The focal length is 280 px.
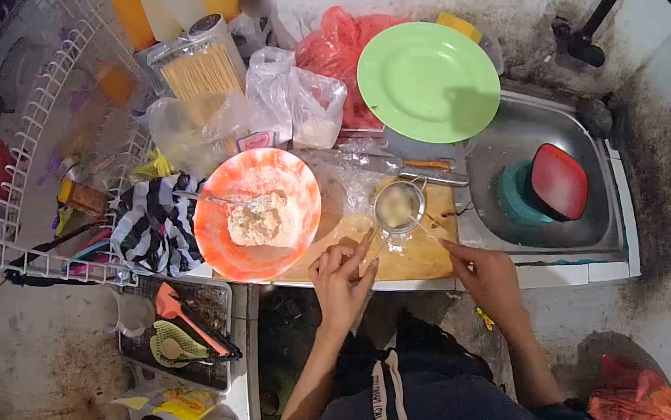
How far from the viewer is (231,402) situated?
1.926ft

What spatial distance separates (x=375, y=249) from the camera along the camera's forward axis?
16.32 inches

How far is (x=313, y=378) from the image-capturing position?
0.340 metres

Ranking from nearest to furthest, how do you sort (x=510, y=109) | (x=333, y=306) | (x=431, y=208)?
1. (x=333, y=306)
2. (x=431, y=208)
3. (x=510, y=109)

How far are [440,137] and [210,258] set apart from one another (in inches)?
13.26

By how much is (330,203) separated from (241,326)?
17.51 inches

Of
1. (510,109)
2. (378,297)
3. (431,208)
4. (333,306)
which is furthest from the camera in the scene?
(378,297)

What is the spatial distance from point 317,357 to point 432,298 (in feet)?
3.328

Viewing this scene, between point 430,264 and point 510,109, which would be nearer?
point 430,264

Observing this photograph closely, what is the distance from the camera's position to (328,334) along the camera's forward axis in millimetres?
361

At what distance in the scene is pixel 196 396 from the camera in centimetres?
51.7

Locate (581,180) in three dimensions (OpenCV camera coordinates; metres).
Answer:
(0.540, -0.079, 0.448)

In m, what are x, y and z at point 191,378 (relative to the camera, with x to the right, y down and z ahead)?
(-0.434, 0.462, 0.627)

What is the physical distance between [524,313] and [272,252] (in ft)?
1.182

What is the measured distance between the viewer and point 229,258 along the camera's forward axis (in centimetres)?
37.8

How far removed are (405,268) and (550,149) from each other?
42.0cm

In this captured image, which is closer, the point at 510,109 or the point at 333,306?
the point at 333,306

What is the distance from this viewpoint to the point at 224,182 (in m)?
0.402

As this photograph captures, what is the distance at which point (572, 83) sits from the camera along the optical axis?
17.90 inches

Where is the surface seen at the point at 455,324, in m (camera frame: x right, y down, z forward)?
(0.548, 0.531, 1.152)

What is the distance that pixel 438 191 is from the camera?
1.408ft

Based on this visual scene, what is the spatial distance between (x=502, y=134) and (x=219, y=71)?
653mm

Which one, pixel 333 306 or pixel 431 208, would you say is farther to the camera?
pixel 431 208
